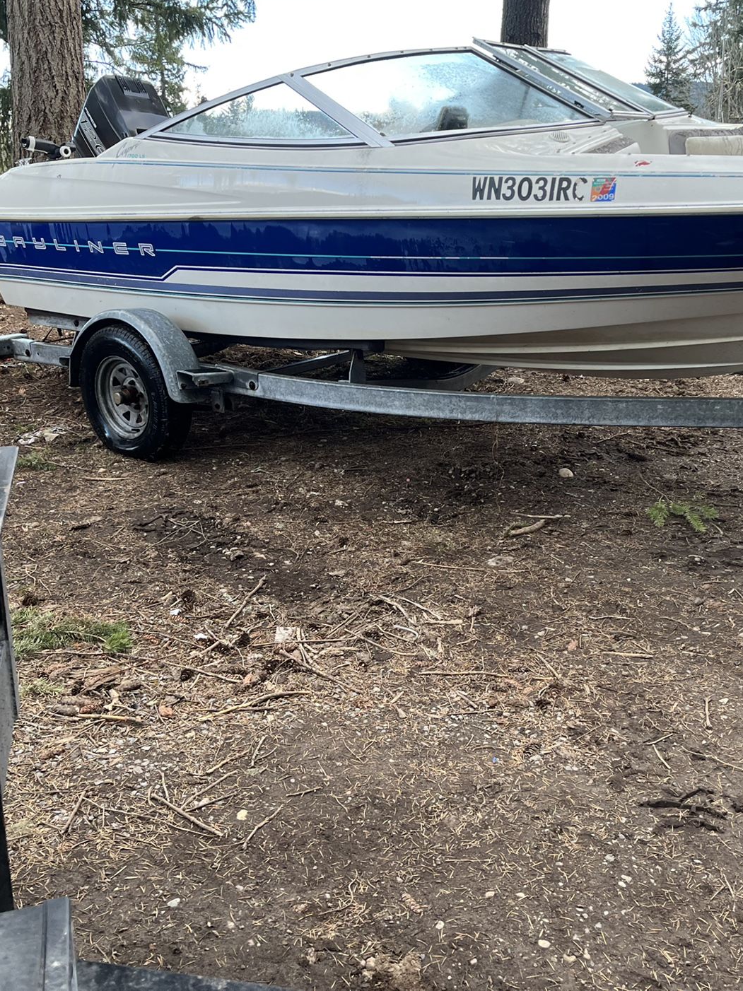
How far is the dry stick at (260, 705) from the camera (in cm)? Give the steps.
Edges: (197, 718), (309, 690)
Actual size ≈ 36.6 cm
Size in the image = √((309 - 197)² + (718 - 690)²) = 115 px
Focal length ≈ 990 px
Distance = focal length × actual size / size in the image = 990 × 36.6 / 115 = 315.1 cm
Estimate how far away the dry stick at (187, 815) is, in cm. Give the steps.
Edges: (148, 794), (222, 837)
Actual size ≈ 22.4 cm
Size in the image = √((222 - 148)² + (837 - 794)²) = 86 px
Distance = focal length × actual size / size in the image = 990 × 22.4 / 86 = 257.9 cm
